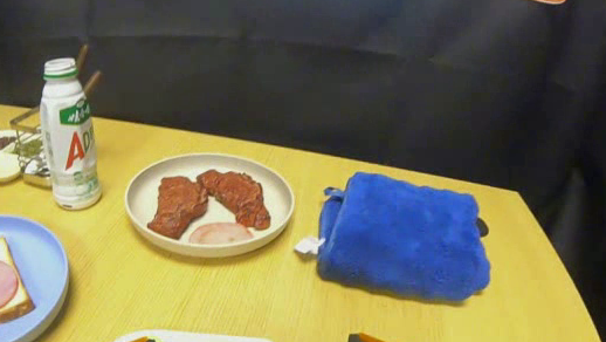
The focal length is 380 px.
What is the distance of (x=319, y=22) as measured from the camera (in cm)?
60.1

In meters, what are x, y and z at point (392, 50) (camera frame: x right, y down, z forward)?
(0.153, -0.229, 0.601)

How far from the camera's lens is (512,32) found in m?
0.498

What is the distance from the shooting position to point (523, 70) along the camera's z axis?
54.6 cm

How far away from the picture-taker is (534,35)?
495mm

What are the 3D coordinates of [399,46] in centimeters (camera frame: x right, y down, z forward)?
(16.4, -23.6, 59.3)

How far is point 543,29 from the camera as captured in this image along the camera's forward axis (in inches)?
18.91

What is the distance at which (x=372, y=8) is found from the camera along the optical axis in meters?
0.559

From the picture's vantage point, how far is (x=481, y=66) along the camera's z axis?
567 mm

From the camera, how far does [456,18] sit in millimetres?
521

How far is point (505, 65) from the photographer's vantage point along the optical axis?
549 millimetres
